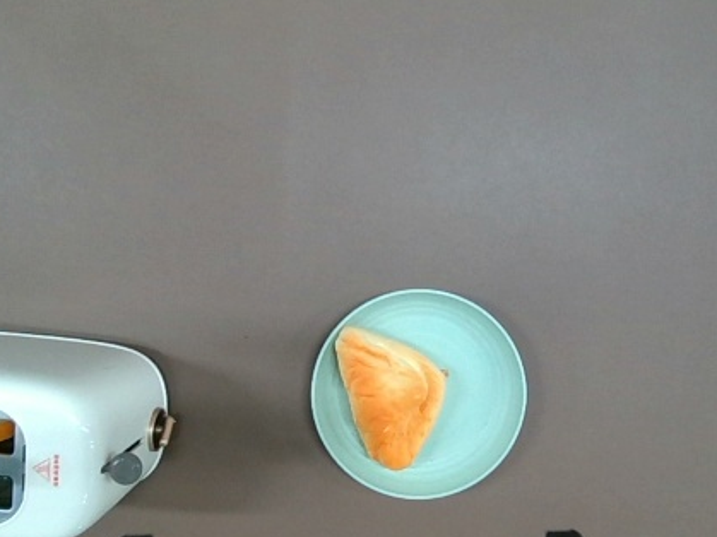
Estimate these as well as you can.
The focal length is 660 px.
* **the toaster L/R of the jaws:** Left
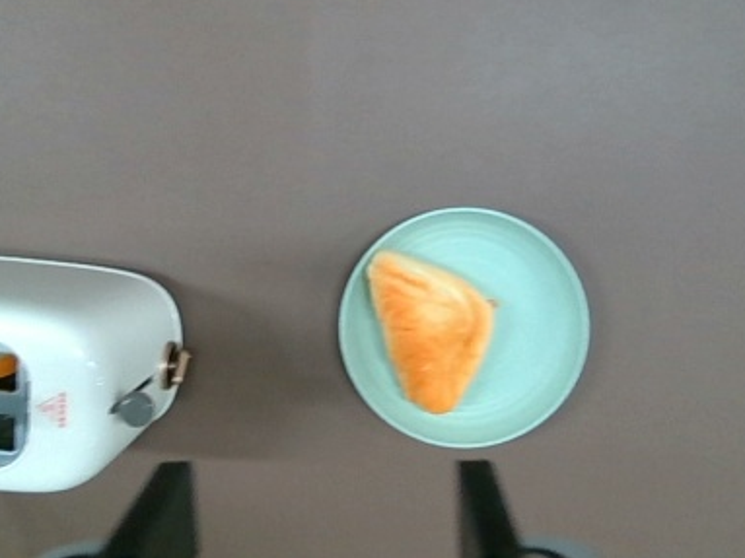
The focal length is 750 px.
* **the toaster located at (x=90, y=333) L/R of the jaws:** Left
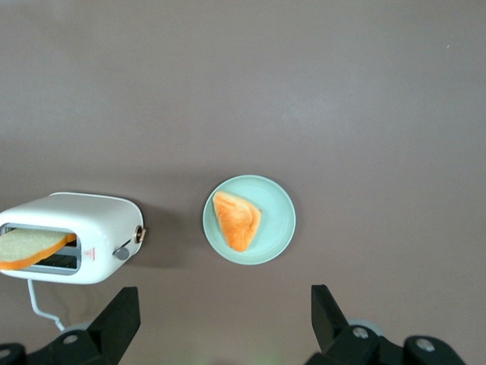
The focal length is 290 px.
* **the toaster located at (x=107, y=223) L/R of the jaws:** Left
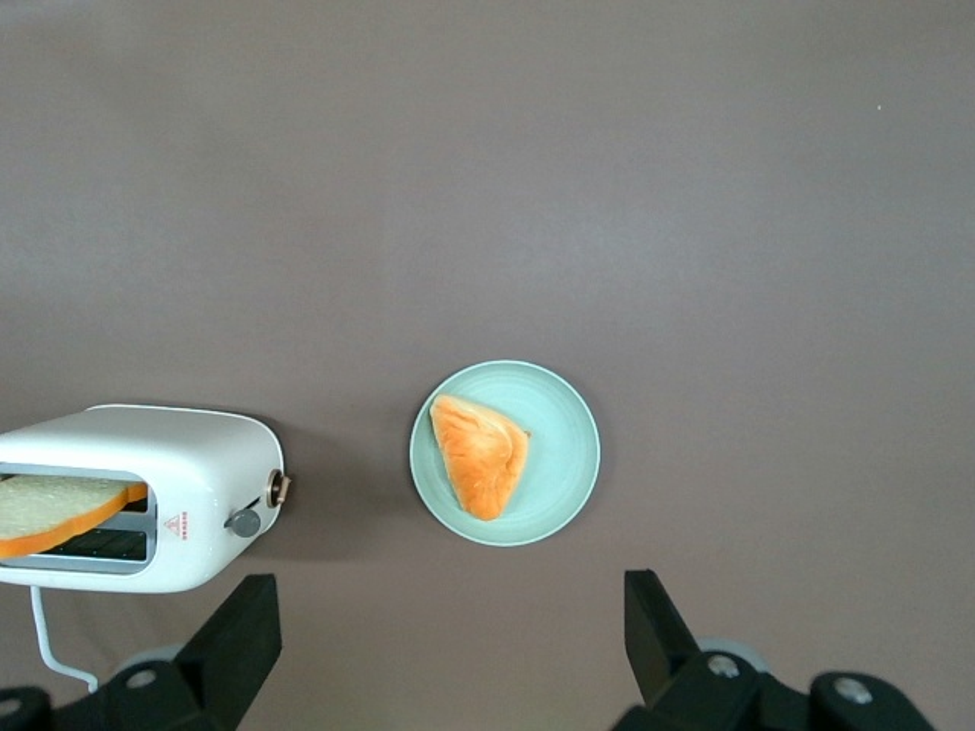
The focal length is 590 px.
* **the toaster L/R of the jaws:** Left
